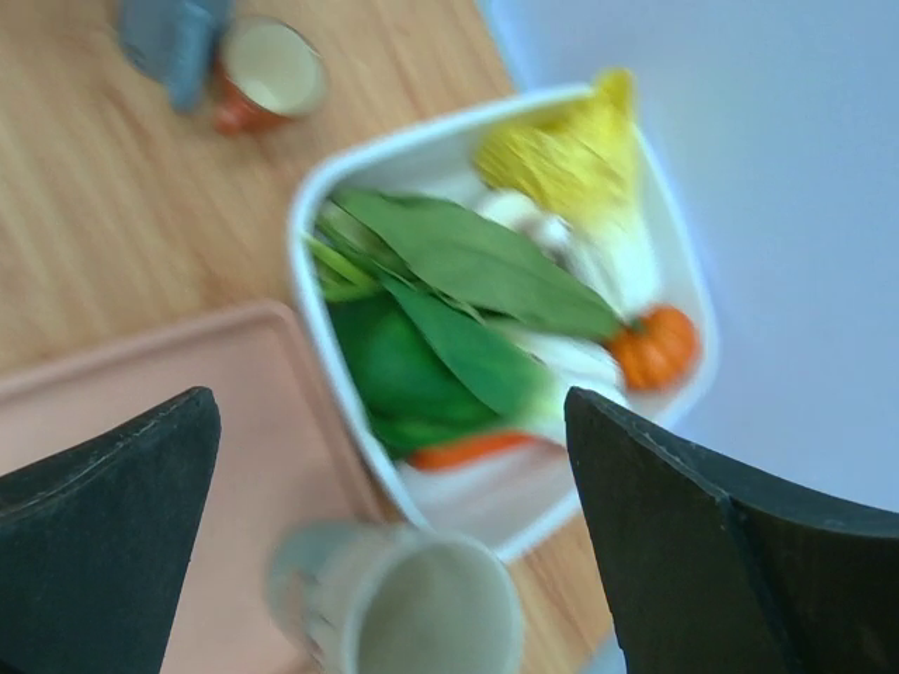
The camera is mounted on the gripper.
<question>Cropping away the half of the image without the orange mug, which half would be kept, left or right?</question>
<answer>left</answer>
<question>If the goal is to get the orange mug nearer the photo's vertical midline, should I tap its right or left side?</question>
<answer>left</answer>
